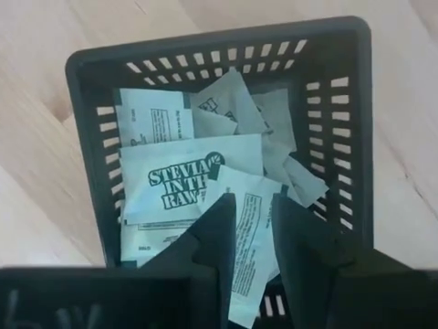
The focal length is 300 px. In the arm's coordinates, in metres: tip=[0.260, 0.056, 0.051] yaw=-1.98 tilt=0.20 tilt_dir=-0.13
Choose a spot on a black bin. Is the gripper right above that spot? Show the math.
Black bin: at (203, 50)
Where the gripper would land: (247, 199)
Offset right in the image ≈ -0.019 m
Offset up in the image ≈ 0.061 m
Image right, in the arm's axes = (cos(yaw), sin(yaw)) = (cos(-1.98), sin(-1.98)) = (-0.398, -0.917)
Image up, in the arm's axes = (-sin(yaw), cos(yaw)) = (0.917, -0.398)
Move = offset right × image right + offset up × image up = -0.019 × (-0.398, -0.917) + 0.061 × (0.917, -0.398) = (0.063, -0.007) m
Goal = tip + move = (0.260, 0.056) + (0.063, -0.007) = (0.323, 0.049) m
Distance to move = √(0.063² + (-0.007)²) = 0.063 m
Lined up (within 0.02 m)? 0.063 ≥ 0.02, so no
